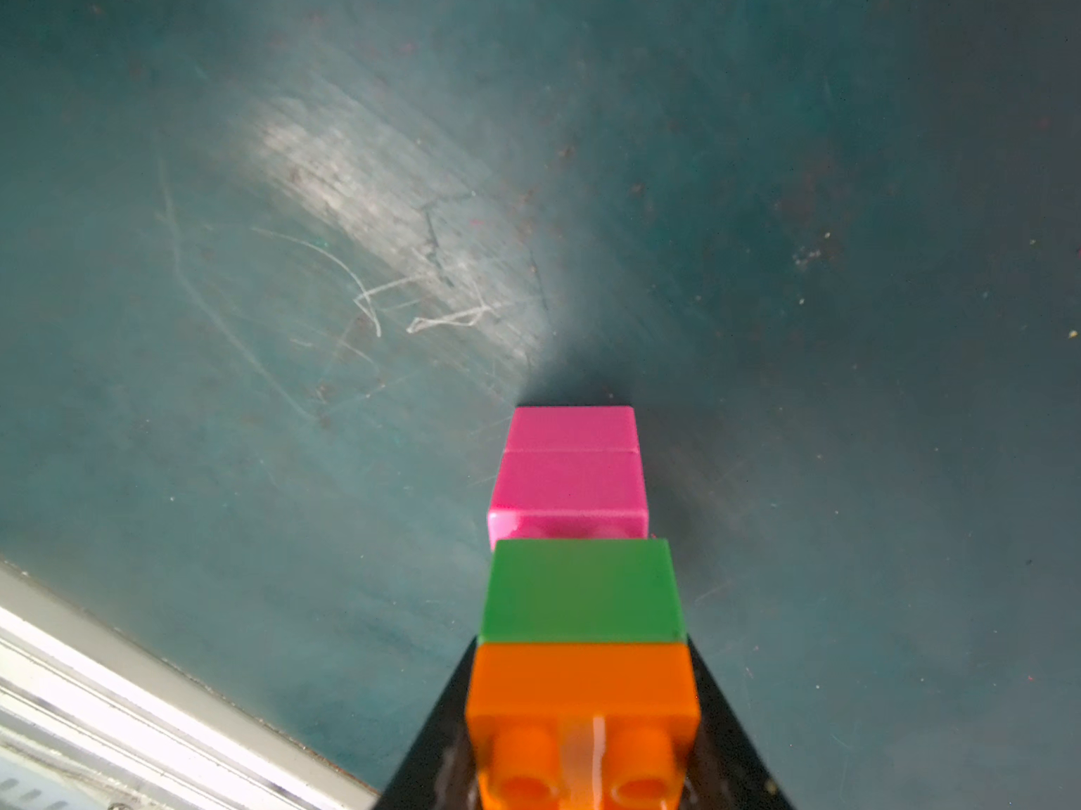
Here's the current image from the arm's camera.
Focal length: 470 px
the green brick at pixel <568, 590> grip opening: 1.7 cm
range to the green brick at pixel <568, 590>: 8.0 cm
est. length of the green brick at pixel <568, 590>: 3.2 cm
